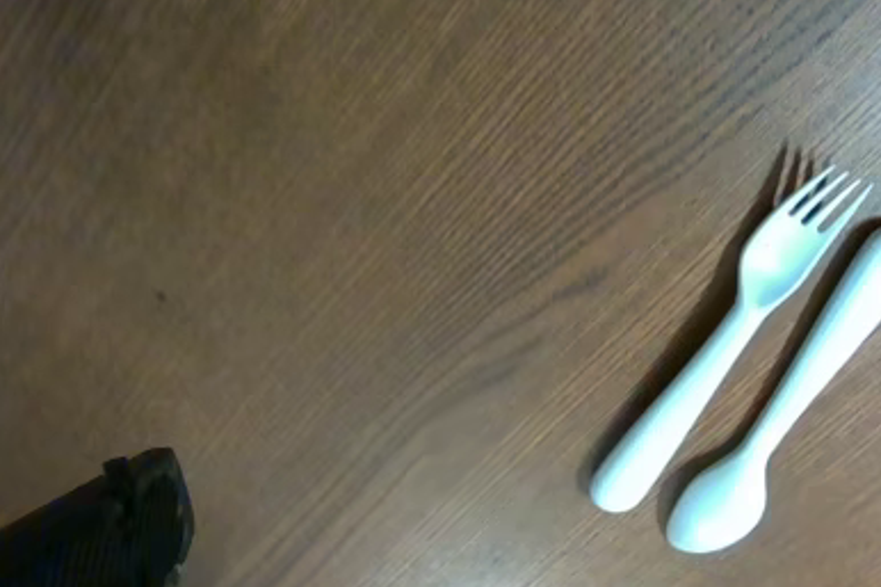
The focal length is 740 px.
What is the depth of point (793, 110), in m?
0.244
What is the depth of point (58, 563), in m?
0.071
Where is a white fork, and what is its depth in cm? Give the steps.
Position in the image: (783, 252)
Edge pixels: (595, 504), (841, 174)
Apparent size = sqrt((841 - 595)^2 + (504 - 174)^2) = 412 px
Actual size ≈ 15.6 cm
Distance from the camera = focal length * actual size / apparent size = 740 * 15.6 / 412 = 28.0 cm
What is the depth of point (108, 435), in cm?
29.0
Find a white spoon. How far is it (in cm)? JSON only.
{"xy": [722, 499], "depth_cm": 29.1}
